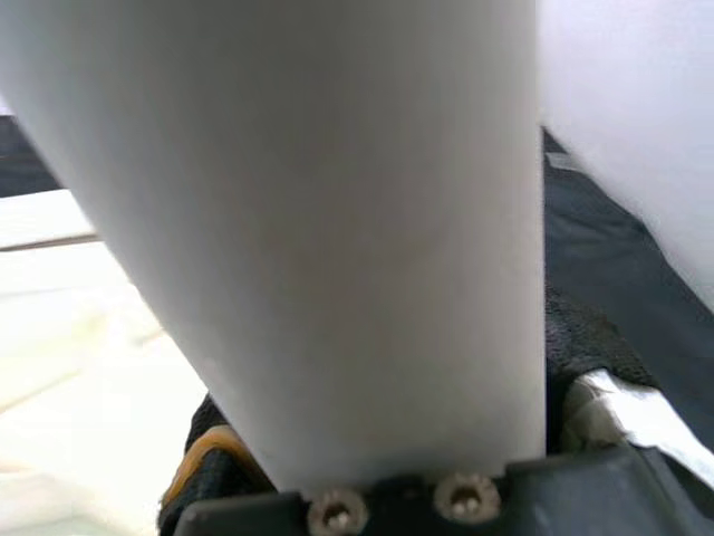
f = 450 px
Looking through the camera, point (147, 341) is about 21 cm away.
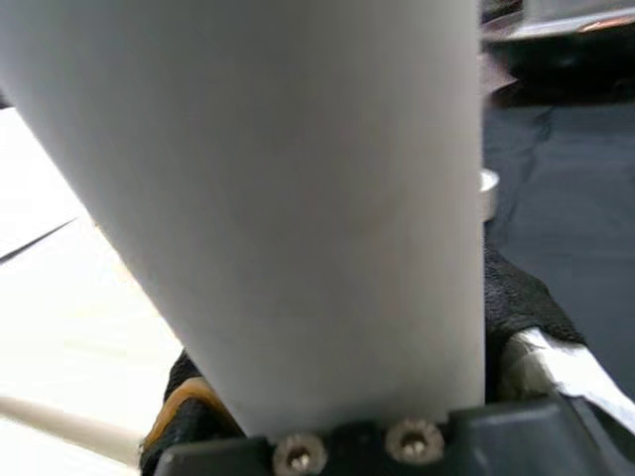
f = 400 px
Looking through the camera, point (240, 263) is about 5 cm away.
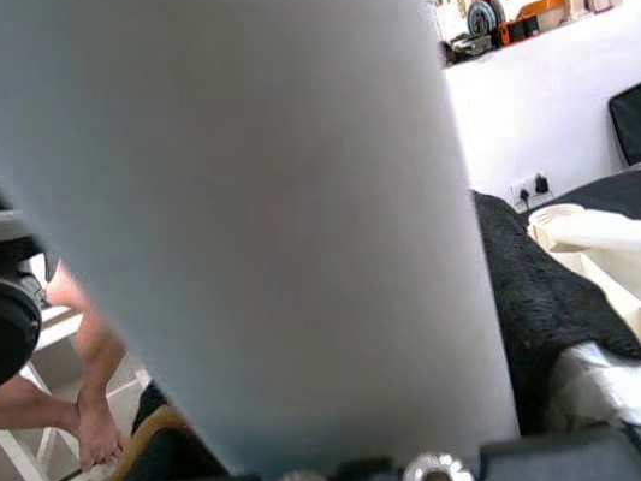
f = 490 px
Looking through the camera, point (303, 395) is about 6 cm away.
